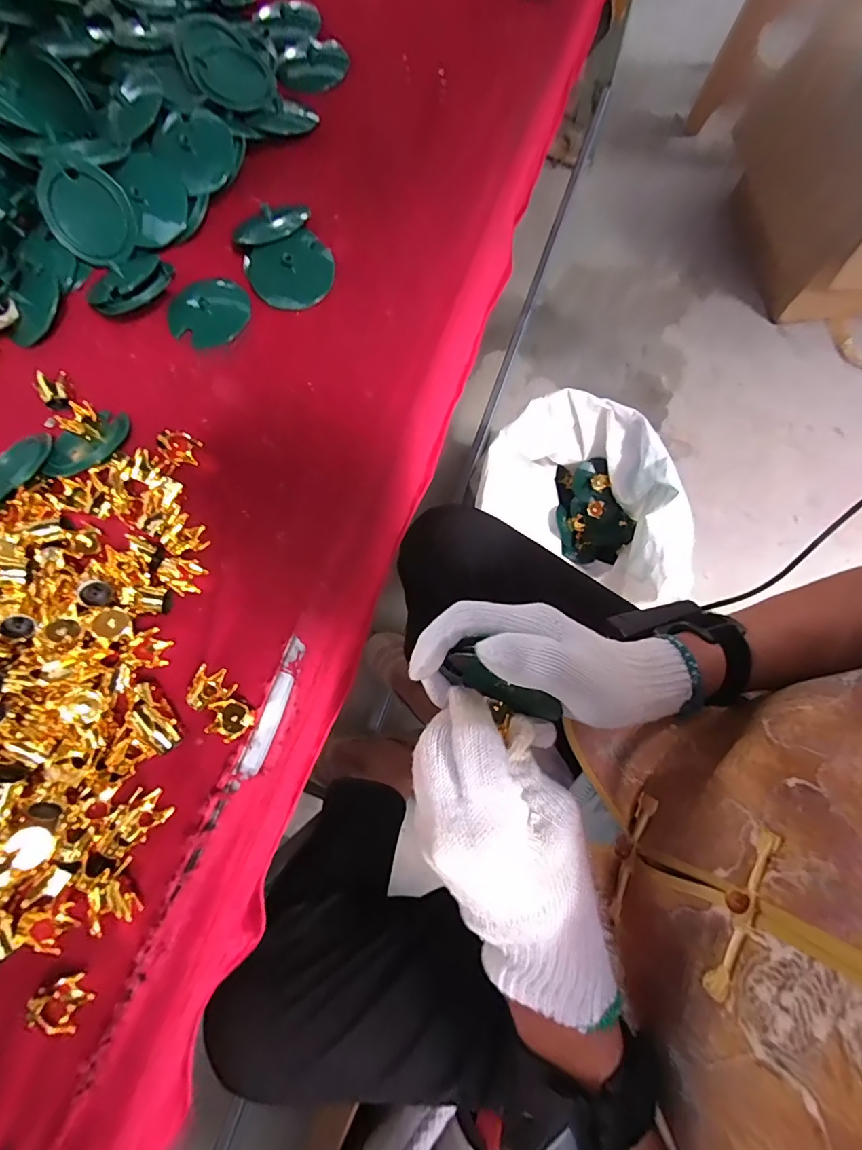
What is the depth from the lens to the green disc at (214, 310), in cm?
43.6
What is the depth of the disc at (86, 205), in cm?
42.9
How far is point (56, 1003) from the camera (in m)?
0.290
